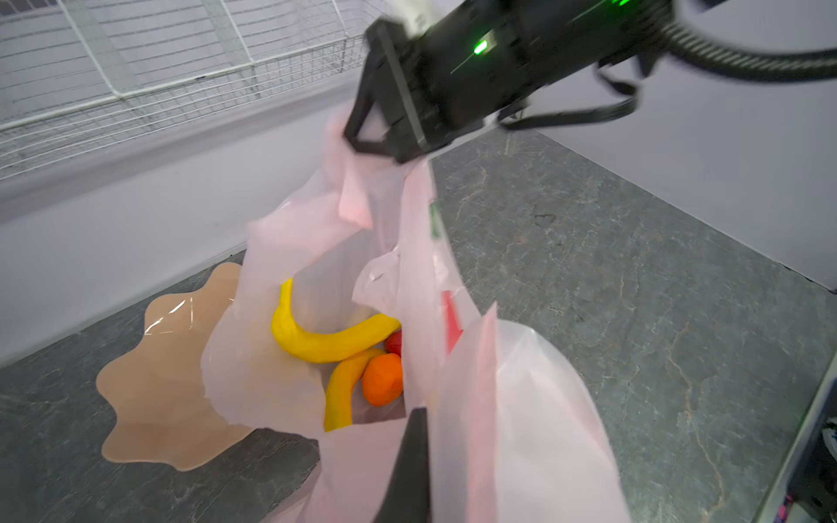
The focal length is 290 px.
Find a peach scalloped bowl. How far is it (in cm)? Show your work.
Location: (170, 427)
Edge pixels: (166, 295), (178, 470)
Size in the image = sqrt((178 - 166)^2 + (470 - 295)^2) = 175 px
True size ≈ 22.1 cm
Depth = focal length * true size / size in the image = 290 * 22.1 / 175 = 36.6 cm
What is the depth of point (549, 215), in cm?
58.5
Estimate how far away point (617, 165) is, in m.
0.67
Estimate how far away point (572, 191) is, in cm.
62.7
